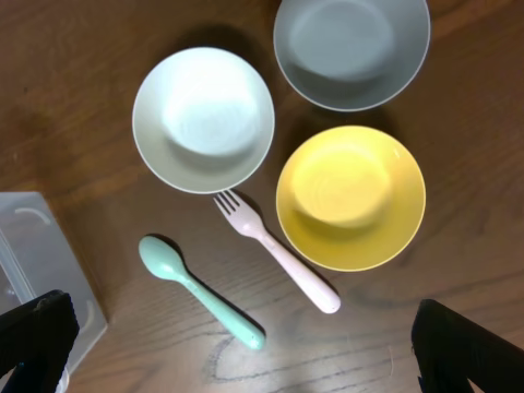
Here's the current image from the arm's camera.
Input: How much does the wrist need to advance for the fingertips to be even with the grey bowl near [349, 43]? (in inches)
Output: The grey bowl near [349, 43]: 10.8 inches.
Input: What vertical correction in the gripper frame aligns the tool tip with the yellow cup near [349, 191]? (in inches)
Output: It's 2.5 inches down.
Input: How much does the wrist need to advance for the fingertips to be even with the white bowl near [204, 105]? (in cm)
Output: 26.9 centimetres forward.
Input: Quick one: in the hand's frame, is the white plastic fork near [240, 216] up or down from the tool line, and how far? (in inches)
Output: It's 3.4 inches down in the gripper's frame.
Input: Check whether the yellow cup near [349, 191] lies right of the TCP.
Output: Yes.
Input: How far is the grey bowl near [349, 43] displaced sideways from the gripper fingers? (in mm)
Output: Should be 98 millimetres to the right.
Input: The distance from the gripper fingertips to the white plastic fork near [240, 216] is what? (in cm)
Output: Something like 24.2 centimetres.
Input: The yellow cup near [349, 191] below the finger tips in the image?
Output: No.
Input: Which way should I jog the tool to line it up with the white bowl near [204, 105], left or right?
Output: The white bowl near [204, 105]? left.
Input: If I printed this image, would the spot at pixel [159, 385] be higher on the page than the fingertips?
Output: No.
